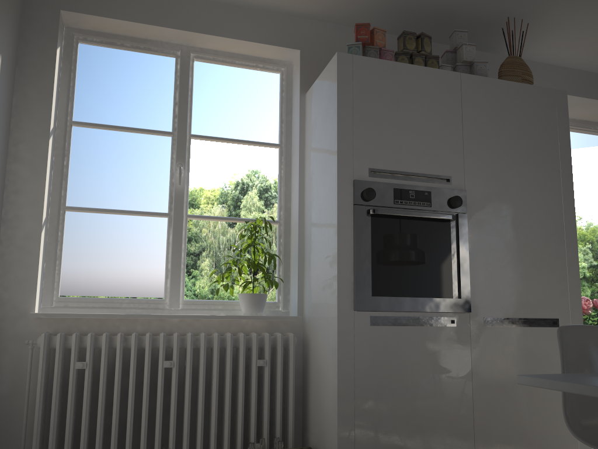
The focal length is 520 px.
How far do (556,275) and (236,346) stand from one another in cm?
170

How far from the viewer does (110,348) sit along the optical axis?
2414mm

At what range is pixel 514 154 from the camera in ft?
8.96

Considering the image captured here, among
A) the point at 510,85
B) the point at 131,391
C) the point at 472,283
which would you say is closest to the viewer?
the point at 131,391

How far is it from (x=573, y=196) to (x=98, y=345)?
2552 mm

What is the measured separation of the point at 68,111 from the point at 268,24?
3.99ft

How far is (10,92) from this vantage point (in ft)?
8.13

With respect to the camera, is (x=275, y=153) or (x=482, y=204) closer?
(x=482, y=204)

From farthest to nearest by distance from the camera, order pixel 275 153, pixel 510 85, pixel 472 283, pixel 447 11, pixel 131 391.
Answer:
pixel 275 153 > pixel 447 11 > pixel 510 85 > pixel 472 283 > pixel 131 391

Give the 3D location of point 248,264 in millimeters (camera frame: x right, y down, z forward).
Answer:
(-276, 108, 2832)

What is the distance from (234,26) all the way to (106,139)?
0.95 m

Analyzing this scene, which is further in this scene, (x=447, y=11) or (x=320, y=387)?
(x=447, y=11)

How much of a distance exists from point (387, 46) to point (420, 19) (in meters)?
0.25

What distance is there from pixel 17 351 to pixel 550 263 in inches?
105

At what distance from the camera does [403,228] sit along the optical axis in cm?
248

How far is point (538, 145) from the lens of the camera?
9.13ft

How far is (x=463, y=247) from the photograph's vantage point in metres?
2.54

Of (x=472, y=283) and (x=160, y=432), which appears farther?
(x=472, y=283)

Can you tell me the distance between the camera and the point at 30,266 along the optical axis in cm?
244

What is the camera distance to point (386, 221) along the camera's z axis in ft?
8.05

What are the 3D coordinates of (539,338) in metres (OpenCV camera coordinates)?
(1.22, 0.47, 2.62)

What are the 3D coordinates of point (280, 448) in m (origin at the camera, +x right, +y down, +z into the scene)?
(-0.09, 0.92, 2.35)

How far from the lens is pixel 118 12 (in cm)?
274
